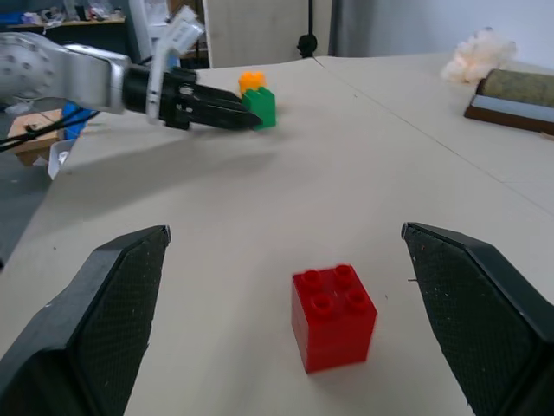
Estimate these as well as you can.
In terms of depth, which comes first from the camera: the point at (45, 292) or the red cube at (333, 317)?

The nearer one is the red cube at (333, 317).

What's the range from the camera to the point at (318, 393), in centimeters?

Maybe 15.6 centimeters.

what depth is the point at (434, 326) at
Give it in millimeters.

86 millimeters from the camera.

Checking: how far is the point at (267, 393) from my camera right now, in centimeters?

Looks like 15.7 centimeters.

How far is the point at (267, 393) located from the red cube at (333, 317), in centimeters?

Somewhere around 5.0 centimeters.

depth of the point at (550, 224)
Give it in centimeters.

Depth: 24.9 centimeters.

